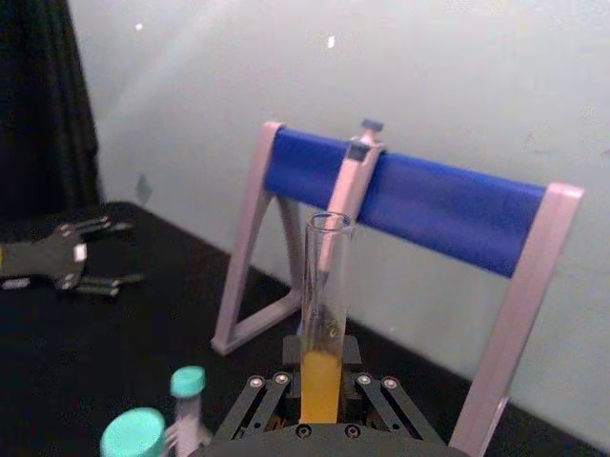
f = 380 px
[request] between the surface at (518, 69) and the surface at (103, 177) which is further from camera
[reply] the surface at (103, 177)
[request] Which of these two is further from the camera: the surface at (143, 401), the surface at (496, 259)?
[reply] the surface at (143, 401)
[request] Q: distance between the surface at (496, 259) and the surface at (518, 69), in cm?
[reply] 18.6 cm
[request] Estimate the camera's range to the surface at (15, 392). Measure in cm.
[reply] 38.0 cm
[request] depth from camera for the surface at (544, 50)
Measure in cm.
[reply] 32.0 cm
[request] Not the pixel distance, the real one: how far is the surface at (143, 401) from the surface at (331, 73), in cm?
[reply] 42.6 cm
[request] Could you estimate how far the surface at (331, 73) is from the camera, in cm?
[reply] 46.1 cm
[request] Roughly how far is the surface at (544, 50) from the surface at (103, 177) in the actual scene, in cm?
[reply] 95.7 cm
